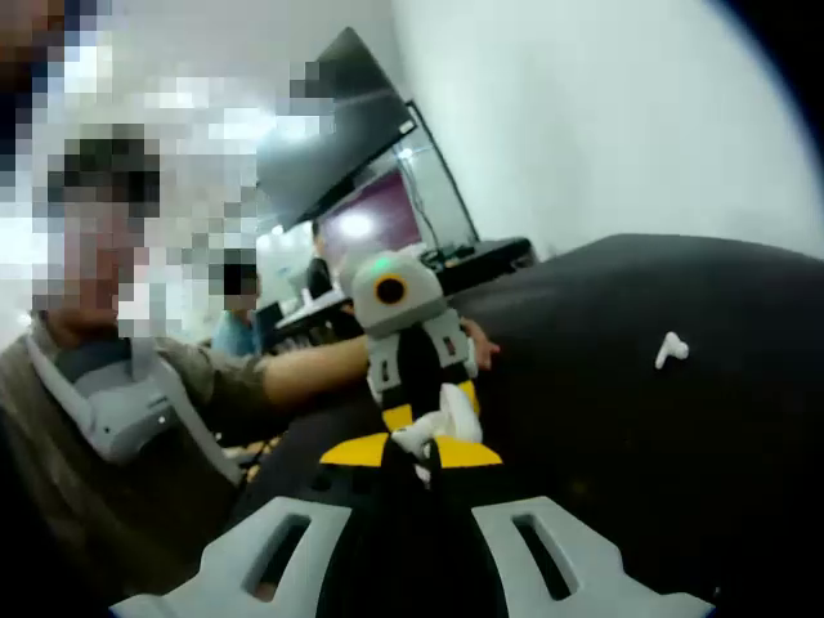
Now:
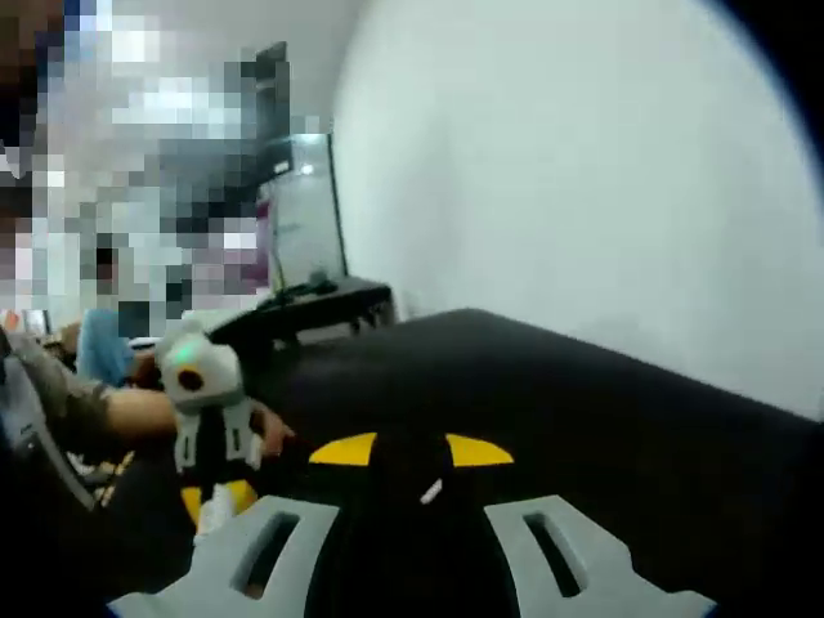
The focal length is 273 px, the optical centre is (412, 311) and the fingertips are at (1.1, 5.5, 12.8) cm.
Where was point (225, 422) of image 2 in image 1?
[431, 334]
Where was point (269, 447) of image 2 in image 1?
[480, 357]
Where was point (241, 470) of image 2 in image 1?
[461, 375]
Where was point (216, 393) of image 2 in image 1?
[418, 304]
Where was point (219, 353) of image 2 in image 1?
[417, 261]
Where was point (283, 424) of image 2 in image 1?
[486, 338]
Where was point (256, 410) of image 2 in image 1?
[461, 321]
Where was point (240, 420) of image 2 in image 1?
[449, 327]
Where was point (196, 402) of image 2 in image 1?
[394, 319]
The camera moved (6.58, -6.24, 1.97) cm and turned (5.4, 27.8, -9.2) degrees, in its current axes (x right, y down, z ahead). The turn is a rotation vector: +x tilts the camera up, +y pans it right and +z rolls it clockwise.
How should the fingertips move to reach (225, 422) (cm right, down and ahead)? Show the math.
Same point in image 1: (431, 334)
Lens distortion: too large to triangulate
Depth by eye ≈ 18.7 cm
Right of the camera ≈ -16.6 cm
Down from the camera ≈ 10.0 cm
Offset = (right, down, depth) - fingertips = (-16.6, 10.0, 18.7) - (1.1, 5.5, 12.8) = (-17.7, 4.5, 5.9) cm
Between the fingers? no
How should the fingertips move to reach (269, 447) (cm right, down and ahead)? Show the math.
Same point in image 1: (480, 357)
Lens distortion: too large to triangulate
Depth by eye ≈ 20.8 cm
Right of the camera ≈ -13.4 cm
Down from the camera ≈ 12.8 cm
Offset = (right, down, depth) - fingertips = (-13.4, 12.8, 20.8) - (1.1, 5.5, 12.8) = (-14.5, 7.3, 8.0) cm
Between the fingers? no
